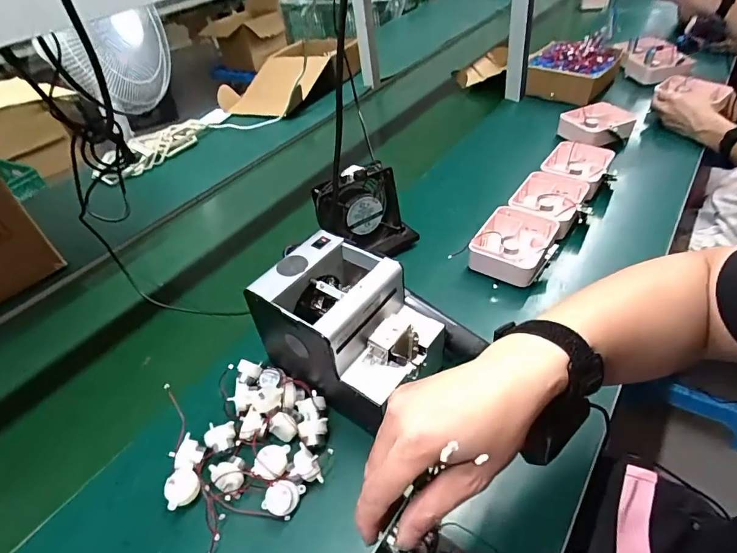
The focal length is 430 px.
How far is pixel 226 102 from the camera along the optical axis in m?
1.333

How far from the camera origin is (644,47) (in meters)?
1.078

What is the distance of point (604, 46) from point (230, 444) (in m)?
1.170

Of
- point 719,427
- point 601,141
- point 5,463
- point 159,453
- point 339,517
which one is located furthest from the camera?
point 719,427

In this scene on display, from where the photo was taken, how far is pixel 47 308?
0.740m

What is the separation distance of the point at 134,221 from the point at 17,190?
1.568 meters

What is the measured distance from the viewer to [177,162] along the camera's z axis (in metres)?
1.110

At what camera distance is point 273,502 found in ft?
1.382

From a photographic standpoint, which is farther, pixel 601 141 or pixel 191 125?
pixel 191 125

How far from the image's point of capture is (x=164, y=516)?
0.439 m

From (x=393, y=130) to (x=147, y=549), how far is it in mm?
1024

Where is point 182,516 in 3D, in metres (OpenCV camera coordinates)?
(-0.187, 0.242, 0.436)

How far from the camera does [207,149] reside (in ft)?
3.780

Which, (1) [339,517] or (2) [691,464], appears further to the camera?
(2) [691,464]

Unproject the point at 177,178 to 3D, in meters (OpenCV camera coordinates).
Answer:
(-0.487, -0.249, 1.106)

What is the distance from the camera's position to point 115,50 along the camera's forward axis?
1.059 meters

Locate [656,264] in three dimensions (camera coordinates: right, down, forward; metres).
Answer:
(0.248, -0.010, 0.373)

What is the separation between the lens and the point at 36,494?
1.911 ft

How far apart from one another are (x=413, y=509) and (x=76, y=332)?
750 mm

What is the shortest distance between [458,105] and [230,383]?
91.1 centimetres

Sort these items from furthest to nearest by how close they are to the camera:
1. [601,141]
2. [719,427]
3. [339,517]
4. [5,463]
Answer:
1. [719,427]
2. [601,141]
3. [5,463]
4. [339,517]

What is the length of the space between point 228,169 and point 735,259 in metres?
1.092

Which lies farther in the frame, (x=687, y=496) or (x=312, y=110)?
(x=312, y=110)
